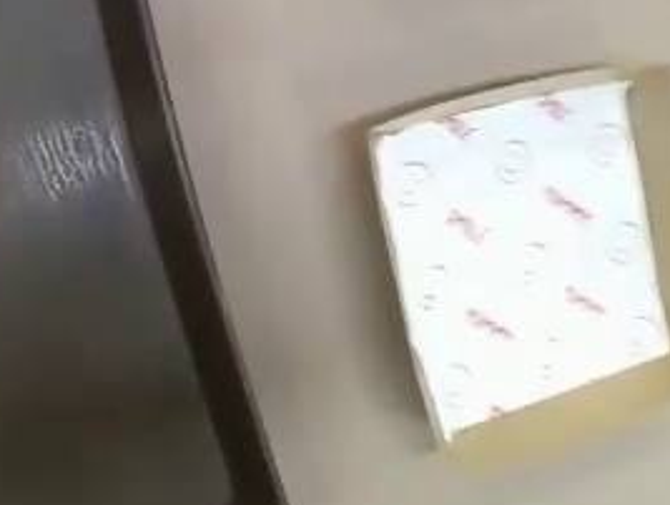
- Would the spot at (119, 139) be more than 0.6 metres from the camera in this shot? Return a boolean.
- false
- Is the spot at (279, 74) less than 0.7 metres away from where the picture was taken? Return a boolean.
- true
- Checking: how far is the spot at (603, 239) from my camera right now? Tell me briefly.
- 0.380 metres from the camera.
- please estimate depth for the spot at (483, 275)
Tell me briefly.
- Roughly 0.371 metres from the viewpoint.
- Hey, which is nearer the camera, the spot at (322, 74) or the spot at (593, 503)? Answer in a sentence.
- The nearer one is the spot at (322, 74).
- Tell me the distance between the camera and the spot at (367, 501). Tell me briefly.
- Around 0.382 metres.
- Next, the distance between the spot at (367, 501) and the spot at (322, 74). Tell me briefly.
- About 0.180 metres, straight-line.
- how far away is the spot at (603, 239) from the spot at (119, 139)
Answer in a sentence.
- They're about 0.204 metres apart.
